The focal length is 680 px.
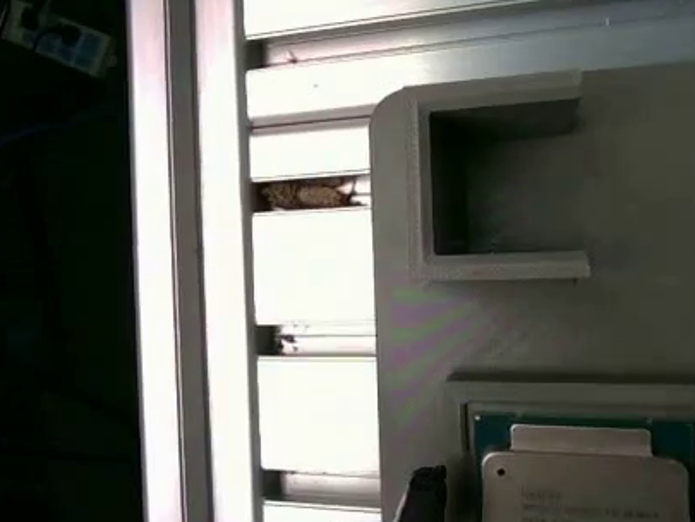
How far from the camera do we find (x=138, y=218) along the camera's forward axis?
18.7 centimetres

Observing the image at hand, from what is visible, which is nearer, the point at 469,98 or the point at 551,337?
the point at 469,98

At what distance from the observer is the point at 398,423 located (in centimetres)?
16.7

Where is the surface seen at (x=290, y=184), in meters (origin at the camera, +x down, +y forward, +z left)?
(-0.020, 0.181, 0.015)

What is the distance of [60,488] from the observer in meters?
1.107

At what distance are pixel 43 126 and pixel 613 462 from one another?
45.52 inches

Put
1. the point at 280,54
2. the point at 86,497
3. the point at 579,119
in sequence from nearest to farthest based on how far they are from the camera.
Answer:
the point at 579,119
the point at 280,54
the point at 86,497

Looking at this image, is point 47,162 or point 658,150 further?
point 47,162

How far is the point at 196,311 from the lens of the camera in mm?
188

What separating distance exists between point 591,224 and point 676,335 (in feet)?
0.096

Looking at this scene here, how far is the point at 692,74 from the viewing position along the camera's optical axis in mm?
147

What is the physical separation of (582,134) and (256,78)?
85 mm

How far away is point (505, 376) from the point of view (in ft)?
0.521

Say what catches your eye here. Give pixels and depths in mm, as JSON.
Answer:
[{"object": "bright edge rail", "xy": [174, 163], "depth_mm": 184}]

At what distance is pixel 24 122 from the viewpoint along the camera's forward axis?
112.6 cm

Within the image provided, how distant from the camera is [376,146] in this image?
0.169m

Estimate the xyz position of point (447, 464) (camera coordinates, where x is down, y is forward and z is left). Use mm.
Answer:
(47, 162, -23)

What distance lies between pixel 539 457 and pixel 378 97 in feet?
0.307
